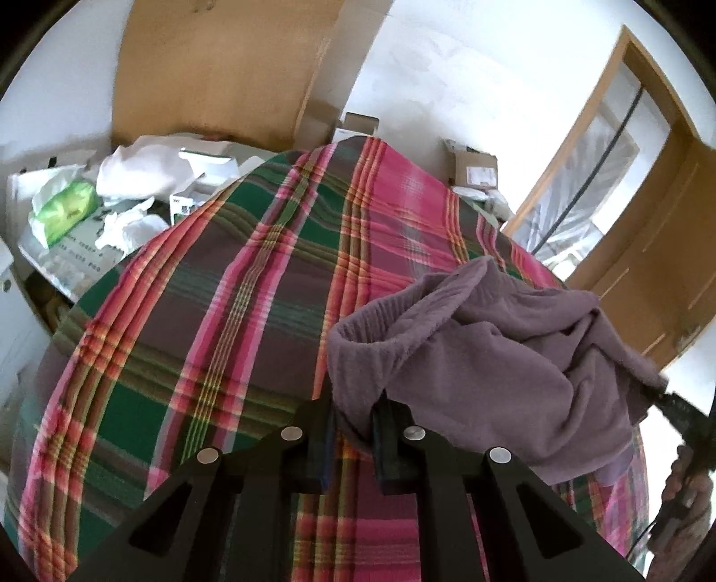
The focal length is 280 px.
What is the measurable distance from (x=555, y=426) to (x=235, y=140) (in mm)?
888

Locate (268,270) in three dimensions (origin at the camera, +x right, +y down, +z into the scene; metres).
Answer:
(-0.064, -0.028, 0.194)

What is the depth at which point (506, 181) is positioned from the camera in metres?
1.075

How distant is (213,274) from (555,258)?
6.804ft

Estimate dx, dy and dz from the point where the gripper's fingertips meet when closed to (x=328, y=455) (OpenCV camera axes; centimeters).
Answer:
(-0.8, 0.8, -5.8)

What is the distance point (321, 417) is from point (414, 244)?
25.4cm

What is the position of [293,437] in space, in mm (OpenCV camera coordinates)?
(-19, 38, 74)

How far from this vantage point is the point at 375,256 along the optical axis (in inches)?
10.05

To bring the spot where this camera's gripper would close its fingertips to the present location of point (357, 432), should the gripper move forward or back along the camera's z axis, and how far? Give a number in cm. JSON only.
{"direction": "back", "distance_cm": 3.3}

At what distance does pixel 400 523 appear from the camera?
117 millimetres

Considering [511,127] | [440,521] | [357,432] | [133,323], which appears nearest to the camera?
[440,521]

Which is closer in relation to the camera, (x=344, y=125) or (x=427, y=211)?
(x=427, y=211)

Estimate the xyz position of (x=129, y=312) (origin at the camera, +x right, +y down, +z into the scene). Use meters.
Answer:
(-0.140, 0.003, 0.129)

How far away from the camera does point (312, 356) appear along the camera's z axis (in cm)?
16.7

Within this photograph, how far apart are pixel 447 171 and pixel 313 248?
1.087 m

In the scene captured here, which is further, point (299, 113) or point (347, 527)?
point (299, 113)

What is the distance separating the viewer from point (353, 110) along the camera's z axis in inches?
39.62

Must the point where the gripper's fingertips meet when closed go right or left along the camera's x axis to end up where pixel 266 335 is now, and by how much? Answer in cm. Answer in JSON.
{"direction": "left", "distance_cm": 5.5}

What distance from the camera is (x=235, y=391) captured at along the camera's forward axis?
13.7 centimetres

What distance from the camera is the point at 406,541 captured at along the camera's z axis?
109mm

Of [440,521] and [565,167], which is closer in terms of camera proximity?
[440,521]

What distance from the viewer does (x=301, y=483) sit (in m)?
0.063

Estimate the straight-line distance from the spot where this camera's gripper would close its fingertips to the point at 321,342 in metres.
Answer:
0.052

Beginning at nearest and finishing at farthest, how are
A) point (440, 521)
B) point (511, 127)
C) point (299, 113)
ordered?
point (440, 521)
point (299, 113)
point (511, 127)

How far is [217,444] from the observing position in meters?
0.114

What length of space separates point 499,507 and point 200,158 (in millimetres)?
407

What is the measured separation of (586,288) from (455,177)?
49.30 inches
